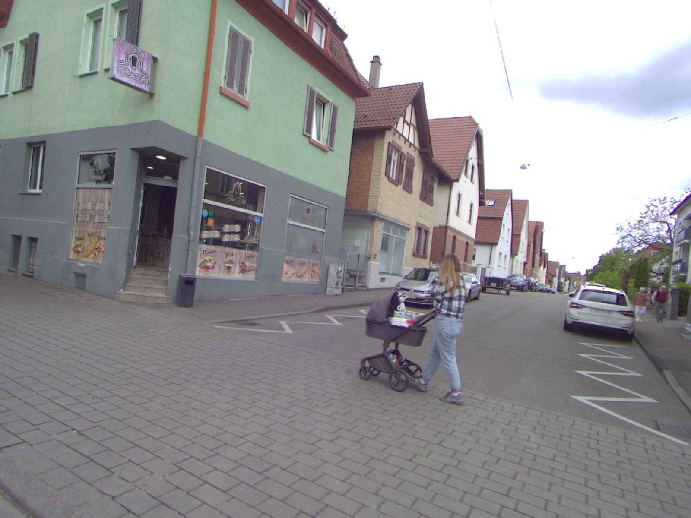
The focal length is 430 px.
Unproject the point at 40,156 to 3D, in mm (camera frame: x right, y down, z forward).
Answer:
(-8939, -2876, 12234)

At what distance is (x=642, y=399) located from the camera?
21.8ft

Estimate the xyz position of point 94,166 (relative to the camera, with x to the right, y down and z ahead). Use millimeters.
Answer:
(-6364, -2258, 10616)

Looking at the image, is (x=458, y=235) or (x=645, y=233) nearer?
(x=458, y=235)

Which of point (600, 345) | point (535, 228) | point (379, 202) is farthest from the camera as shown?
point (535, 228)

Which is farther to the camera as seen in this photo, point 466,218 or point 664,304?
point 466,218

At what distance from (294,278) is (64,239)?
6.72 meters

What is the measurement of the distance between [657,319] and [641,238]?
3997 centimetres

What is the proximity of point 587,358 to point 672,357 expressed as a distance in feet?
8.29

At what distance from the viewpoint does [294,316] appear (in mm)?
11142

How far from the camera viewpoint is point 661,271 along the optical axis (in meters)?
51.5

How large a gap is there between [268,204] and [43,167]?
648cm

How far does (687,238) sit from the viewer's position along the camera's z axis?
38513 mm

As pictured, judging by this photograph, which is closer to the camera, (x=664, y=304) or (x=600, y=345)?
(x=600, y=345)

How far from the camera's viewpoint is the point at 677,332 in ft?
53.6

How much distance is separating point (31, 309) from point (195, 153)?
4.77m

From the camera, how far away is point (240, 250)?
12.0 meters

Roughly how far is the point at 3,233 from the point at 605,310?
1809cm

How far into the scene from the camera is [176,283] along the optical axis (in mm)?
10028

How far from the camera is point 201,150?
10.4m

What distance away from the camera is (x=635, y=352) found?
36.4 ft

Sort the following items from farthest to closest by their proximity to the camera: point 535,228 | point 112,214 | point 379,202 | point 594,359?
point 535,228, point 379,202, point 112,214, point 594,359

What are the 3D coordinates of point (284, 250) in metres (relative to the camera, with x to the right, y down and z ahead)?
(-1.97, -0.26, 13.70)
